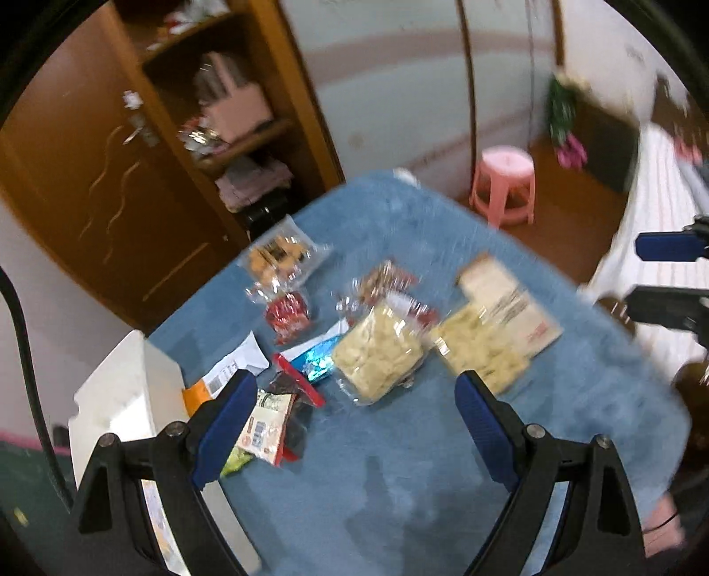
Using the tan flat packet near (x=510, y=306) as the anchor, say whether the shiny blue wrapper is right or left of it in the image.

left

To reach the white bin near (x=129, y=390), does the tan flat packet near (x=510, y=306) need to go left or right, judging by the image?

left

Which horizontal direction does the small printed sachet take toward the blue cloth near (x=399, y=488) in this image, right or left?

right

